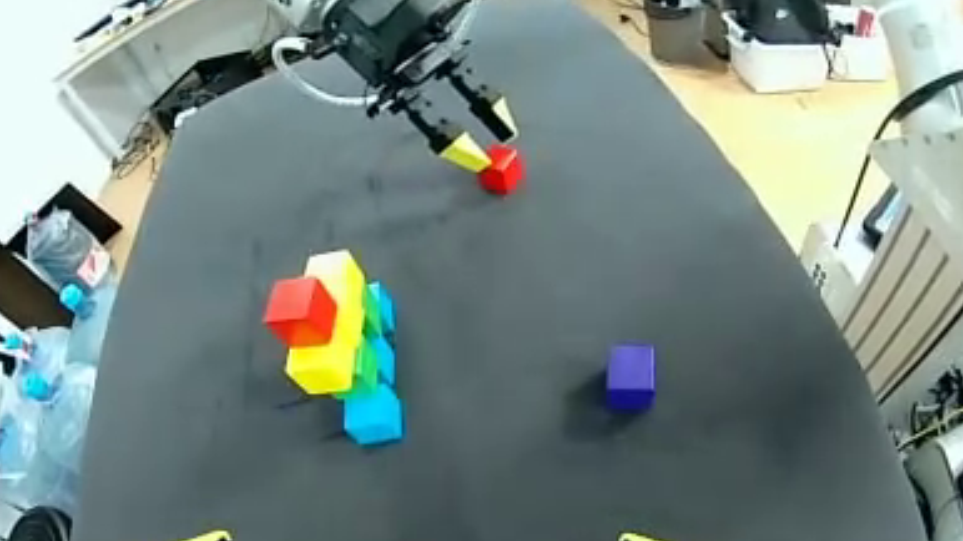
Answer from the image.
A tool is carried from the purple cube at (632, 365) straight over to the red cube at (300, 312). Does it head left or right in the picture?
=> left
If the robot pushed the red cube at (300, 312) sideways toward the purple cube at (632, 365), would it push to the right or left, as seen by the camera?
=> right
